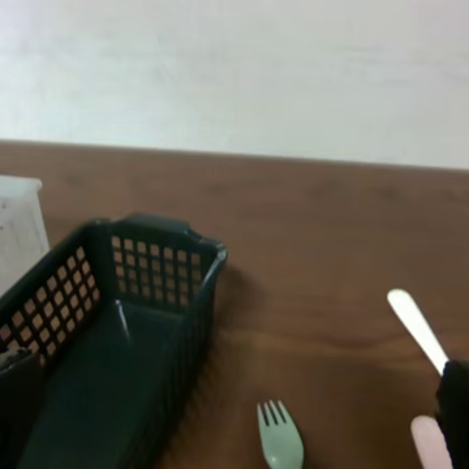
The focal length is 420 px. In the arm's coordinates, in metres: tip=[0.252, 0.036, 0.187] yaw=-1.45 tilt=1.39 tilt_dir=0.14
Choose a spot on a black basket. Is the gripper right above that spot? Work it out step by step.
Black basket: at (106, 308)
Spot straight below the gripper: below the image
Gap right in the image ~ -0.129 m
Gap up in the image ~ 0.208 m
Image right, in the arm's axes = (cos(yaw), sin(yaw)) = (cos(-1.45), sin(-1.45)) = (0.121, -0.993)
Image up, in the arm's axes = (-sin(yaw), cos(yaw)) = (0.993, 0.121)
Move = gap right * image right + gap up * image up = -0.129 * (0.121, -0.993) + 0.208 * (0.993, 0.121) = (0.191, 0.153) m
Target = tip + move = (0.252, 0.036) + (0.191, 0.153) = (0.443, 0.189) m
Distance to move = sqrt(0.191**2 + 0.153**2) = 0.245 m
Lined up (within 0.02 m)? 0.245 >= 0.02, so no
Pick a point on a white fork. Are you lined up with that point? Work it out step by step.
White fork: at (283, 447)
Spot straight below the gripper: below the image
Gap right in the image ~ 0.018 m
Gap up in the image ~ 0.088 m
Image right, in the arm's axes = (cos(yaw), sin(yaw)) = (cos(-1.45), sin(-1.45)) = (0.121, -0.993)
Image up, in the arm's axes = (-sin(yaw), cos(yaw)) = (0.993, 0.121)
Move = gap right * image right + gap up * image up = 0.018 * (0.121, -0.993) + 0.088 * (0.993, 0.121) = (0.090, -0.007) m
Target = tip + move = (0.252, 0.036) + (0.090, -0.007) = (0.342, 0.029) m
Distance to move = sqrt(0.090**2 + (-0.007)**2) = 0.090 m
Lined up (within 0.02 m)? 0.090 >= 0.02, so no
